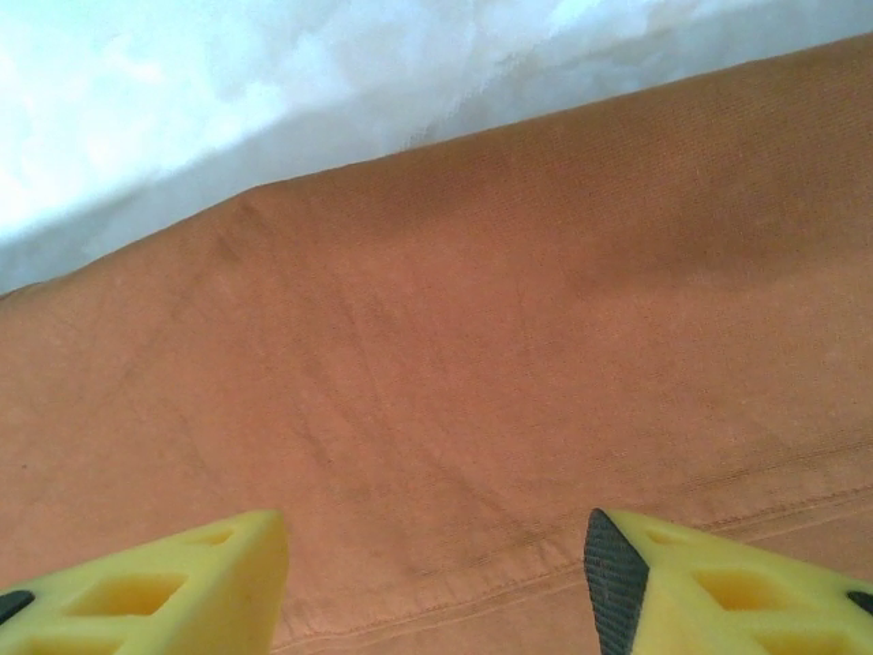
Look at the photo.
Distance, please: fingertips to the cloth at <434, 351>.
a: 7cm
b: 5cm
a
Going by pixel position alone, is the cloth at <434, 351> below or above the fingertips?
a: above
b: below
a
